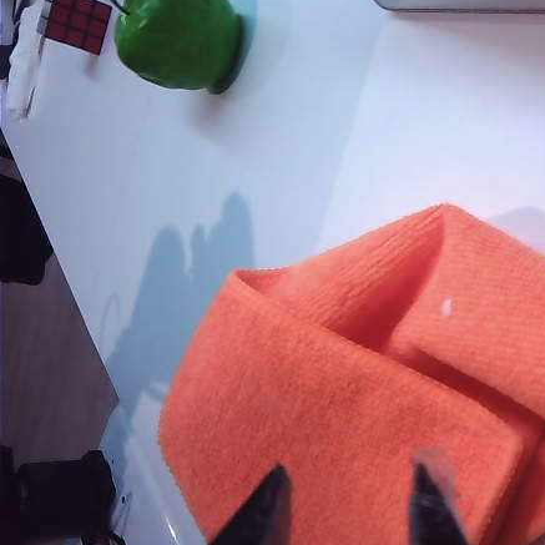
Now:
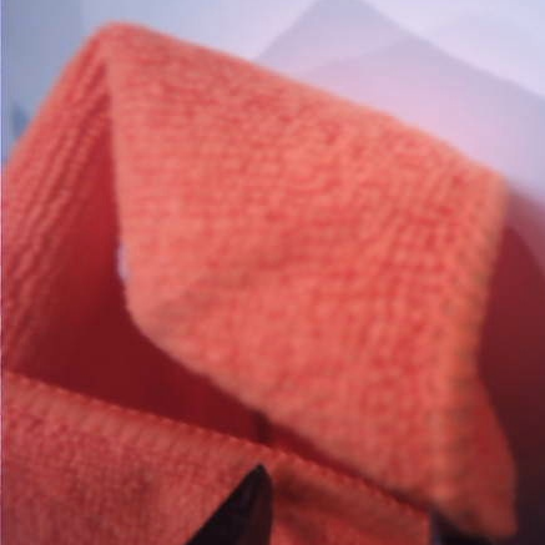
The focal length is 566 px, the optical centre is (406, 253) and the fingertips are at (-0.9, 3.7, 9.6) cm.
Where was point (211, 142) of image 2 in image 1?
[505, 264]
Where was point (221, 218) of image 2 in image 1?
[512, 296]
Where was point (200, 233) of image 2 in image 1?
[503, 300]
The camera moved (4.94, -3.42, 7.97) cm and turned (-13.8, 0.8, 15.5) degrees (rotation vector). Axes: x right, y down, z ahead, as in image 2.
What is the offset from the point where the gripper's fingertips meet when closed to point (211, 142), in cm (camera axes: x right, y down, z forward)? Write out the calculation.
Same point in image 1: (505, 264)
Lens distortion: small
With the camera's turn undone = (505, 264) rotated by (13.8, -0.8, -15.5) degrees = (480, 100)
Parallax in x = 480 − 211 = 269 px
Pixels from centre = 480 − 406 = 74 px
Depth = (focal length × move right − pixels from centre × move ahead) ÷ parallax = (566 × 4.94 − 74 × 7.97) ÷ 269 = (2796.04 − 589.78) ÷ 269 = 2206.26 ÷ 269 = 8.2 cm
Right of the camera = (x − centre x) × depth ÷ focal length = (211 − 406) × 8.2 ÷ 566 = -2.8 cm
Down from the camera = (y − centre y) × depth ÷ focal length = (142 − 253) × 8.2 ÷ 566 = -1.6 cm
From the fingertips = (right, down, depth) − fingertips = (-2.8, -1.6, 8.2) − (-0.9, 3.7, 9.6) = (-1.9, -5.3, -1.4) cm
If I closed now, would that point be between the fingertips? no
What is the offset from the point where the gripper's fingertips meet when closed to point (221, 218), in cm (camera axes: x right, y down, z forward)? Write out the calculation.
Same point in image 1: (512, 296)
Lens distortion: small
With the camera's turn undone = (512, 296) rotated by (13.8, -0.8, -15.5) degrees = (495, 131)
Parallax in x = 495 − 221 = 274 px
Pixels from centre = 495 − 406 = 89 px
Depth = (focal length × move right − pixels from centre × move ahead) ÷ parallax = (566 × 4.94 − 89 × 7.97) ÷ 274 = (2796.04 − 709.33) ÷ 274 = 2086.71 ÷ 274 = 7.6 cm
Right of the camera = (x − centre x) × depth ÷ focal length = (221 − 406) × 7.6 ÷ 566 = -2.5 cm
Down from the camera = (y − centre y) × depth ÷ focal length = (218 − 253) × 7.6 ÷ 566 = -0.5 cm
From the fingertips = (right, down, depth) − fingertips = (-2.5, -0.5, 7.6) − (-0.9, 3.7, 9.6) = (-1.6, -4.2, -2.0) cm
If I closed now, would that point be between the fingertips? no
